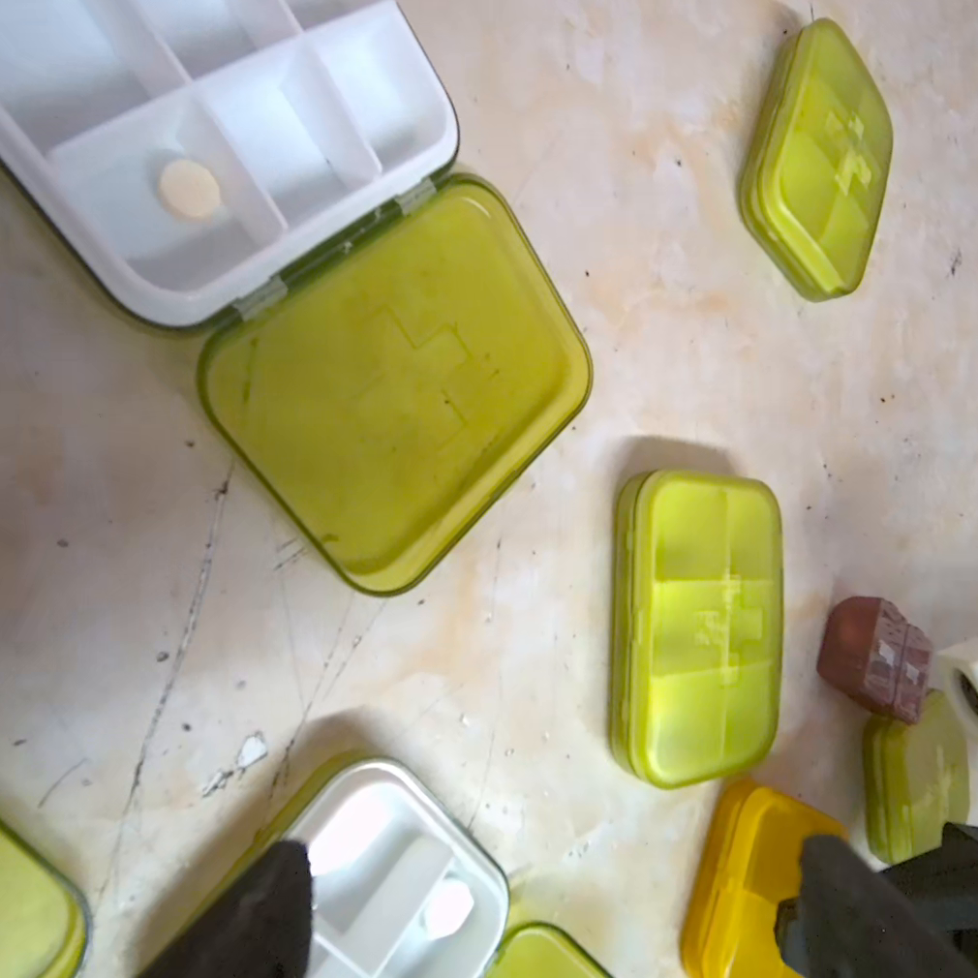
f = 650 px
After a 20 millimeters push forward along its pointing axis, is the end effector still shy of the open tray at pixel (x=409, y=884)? yes
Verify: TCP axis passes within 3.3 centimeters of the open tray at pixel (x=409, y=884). no
